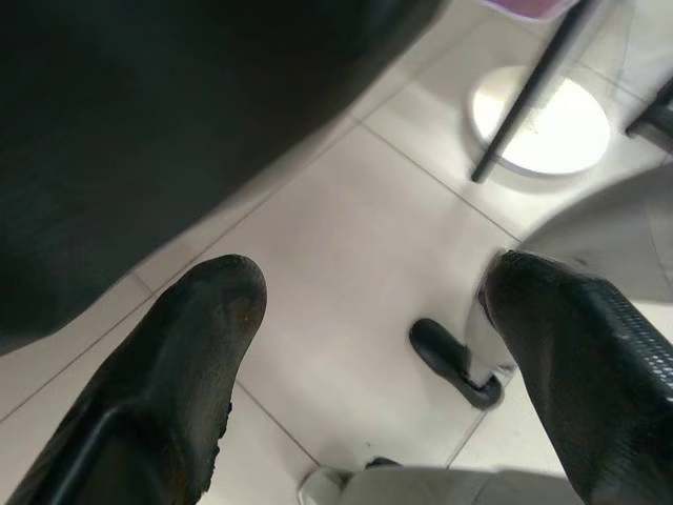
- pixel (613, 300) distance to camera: 2.7 inches
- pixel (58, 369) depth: 26.0 inches
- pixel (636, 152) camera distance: 35.1 inches
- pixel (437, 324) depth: 28.1 inches
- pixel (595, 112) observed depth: 35.7 inches
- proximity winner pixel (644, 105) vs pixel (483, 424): Pixel (483, 424)
